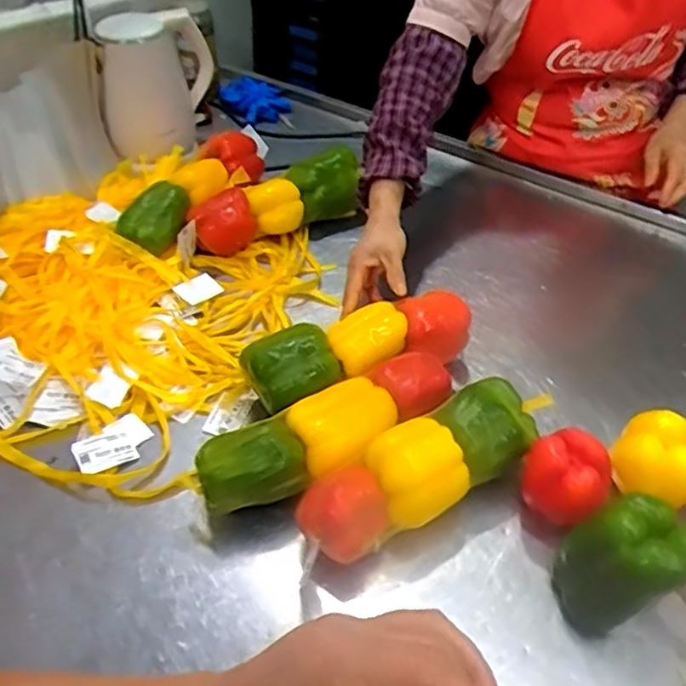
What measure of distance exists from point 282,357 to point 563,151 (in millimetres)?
637

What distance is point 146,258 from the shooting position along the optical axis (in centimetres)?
86.7

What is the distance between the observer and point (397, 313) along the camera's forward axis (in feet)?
2.46

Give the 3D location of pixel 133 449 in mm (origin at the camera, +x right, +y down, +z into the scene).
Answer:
(-228, 116, 702)

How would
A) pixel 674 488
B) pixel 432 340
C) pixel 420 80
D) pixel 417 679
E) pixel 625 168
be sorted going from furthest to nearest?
pixel 625 168 > pixel 420 80 > pixel 432 340 > pixel 674 488 > pixel 417 679

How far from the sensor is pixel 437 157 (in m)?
1.12

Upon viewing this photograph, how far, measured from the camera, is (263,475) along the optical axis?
0.61m

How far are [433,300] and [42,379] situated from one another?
0.46m

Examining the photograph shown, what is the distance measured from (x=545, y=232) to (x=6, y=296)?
823 mm

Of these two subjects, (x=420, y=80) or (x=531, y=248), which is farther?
(x=531, y=248)

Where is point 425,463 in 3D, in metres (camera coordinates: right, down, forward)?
(0.078, 0.114, 0.609)

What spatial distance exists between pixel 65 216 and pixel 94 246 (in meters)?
0.07

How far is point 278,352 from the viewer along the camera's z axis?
0.70 m

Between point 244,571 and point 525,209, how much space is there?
0.75 meters

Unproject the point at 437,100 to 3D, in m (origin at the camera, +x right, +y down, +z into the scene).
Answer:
(0.122, -0.316, 0.841)

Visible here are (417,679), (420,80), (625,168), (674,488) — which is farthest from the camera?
(625,168)

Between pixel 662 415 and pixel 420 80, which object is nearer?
pixel 662 415

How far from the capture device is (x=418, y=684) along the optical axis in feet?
0.80

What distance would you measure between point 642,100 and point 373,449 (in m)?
0.71

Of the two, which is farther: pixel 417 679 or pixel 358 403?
pixel 358 403

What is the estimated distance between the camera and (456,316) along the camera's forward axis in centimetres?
76.2

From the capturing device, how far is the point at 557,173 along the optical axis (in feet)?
3.52

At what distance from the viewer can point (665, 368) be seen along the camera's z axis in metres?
0.80
